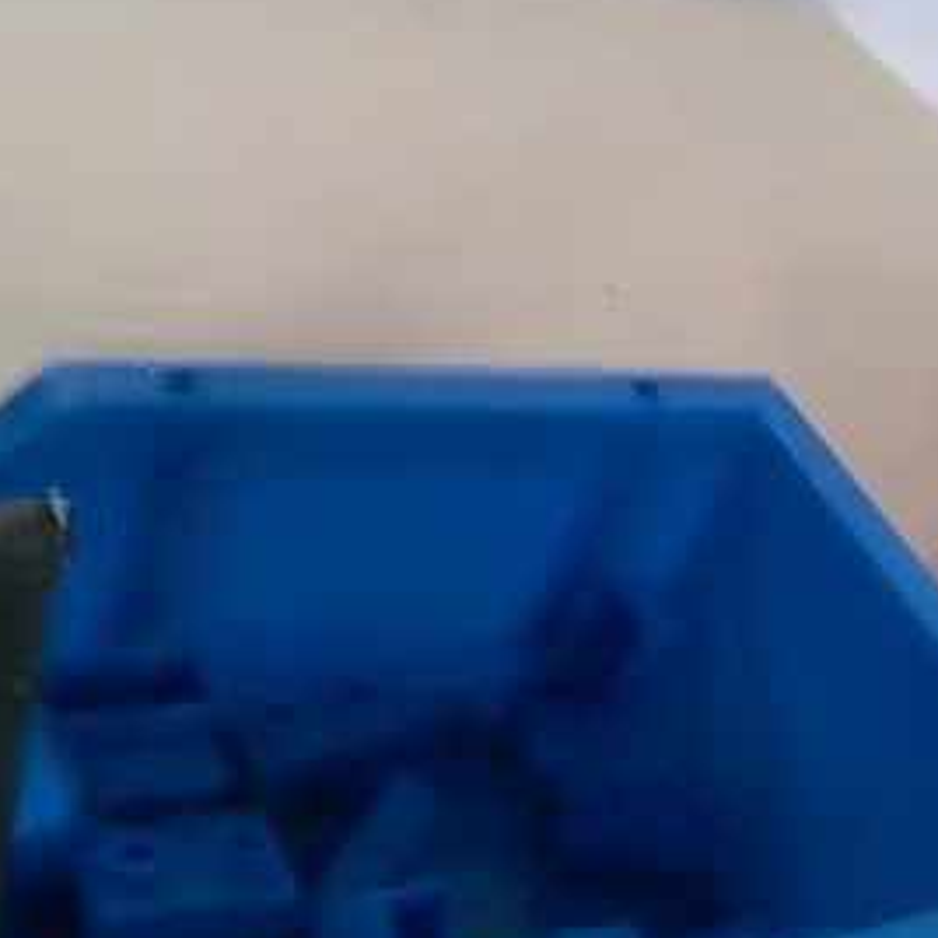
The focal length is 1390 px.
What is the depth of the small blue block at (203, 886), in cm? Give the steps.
Real span ~ 3.1 cm
Opposite edges: (83, 896), (293, 879)
Span in the image = sqrt((293 - 83)**2 + (896 - 879)**2) = 211 px
Distance from the camera = focal length * real span / span in the image = 1390 * 3.1 / 211 = 20.4 cm
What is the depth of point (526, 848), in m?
0.24
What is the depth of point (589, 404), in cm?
22.0
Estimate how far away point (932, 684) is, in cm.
21.8
